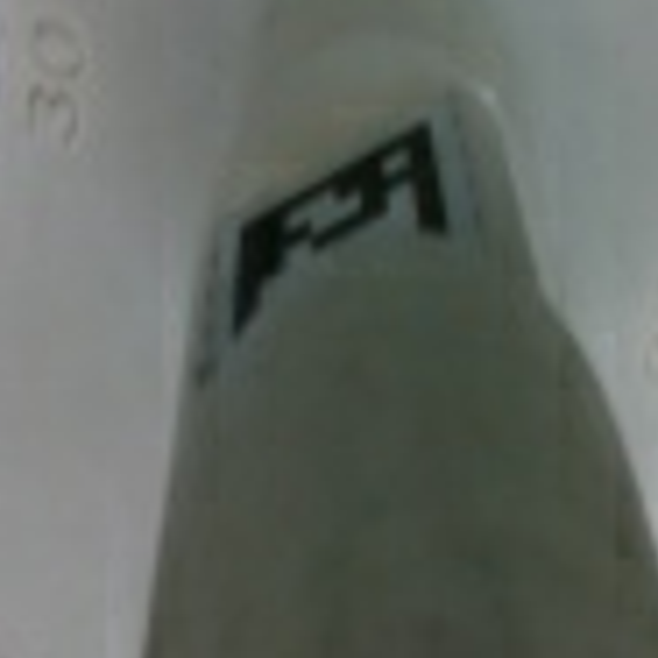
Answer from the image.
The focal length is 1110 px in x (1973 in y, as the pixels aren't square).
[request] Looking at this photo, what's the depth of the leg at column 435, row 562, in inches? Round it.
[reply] About 3in.
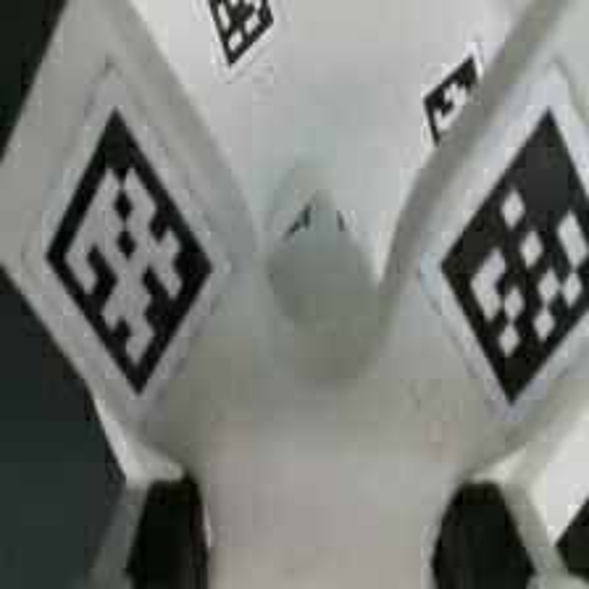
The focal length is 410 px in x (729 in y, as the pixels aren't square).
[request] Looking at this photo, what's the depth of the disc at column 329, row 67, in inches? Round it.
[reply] About 6in.
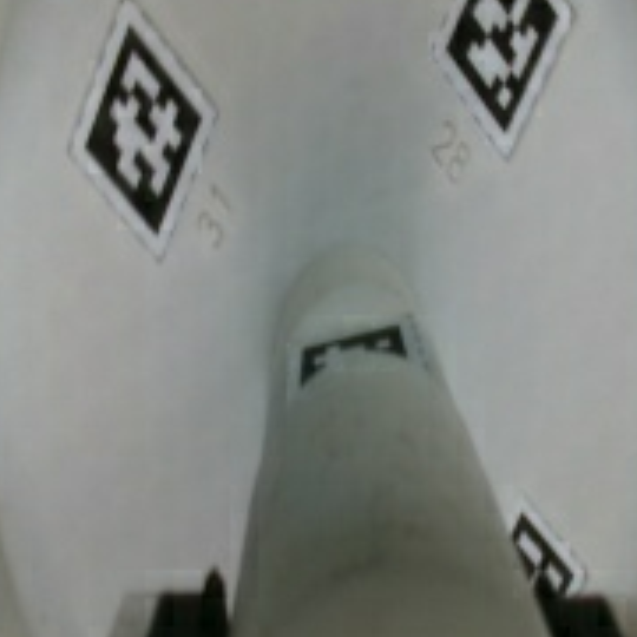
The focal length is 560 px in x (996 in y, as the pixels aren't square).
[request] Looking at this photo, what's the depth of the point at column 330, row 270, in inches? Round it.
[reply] About 6in.
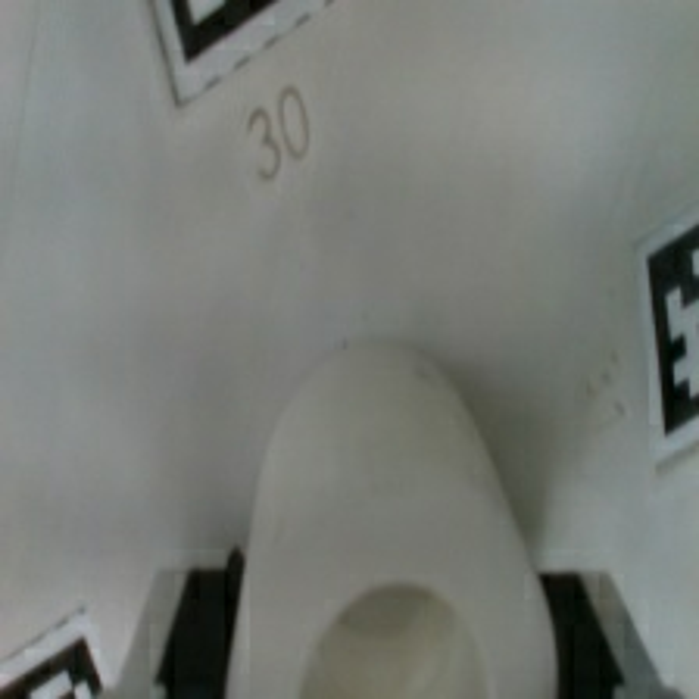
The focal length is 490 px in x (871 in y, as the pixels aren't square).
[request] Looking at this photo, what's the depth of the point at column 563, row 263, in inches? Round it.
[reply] About 3in.
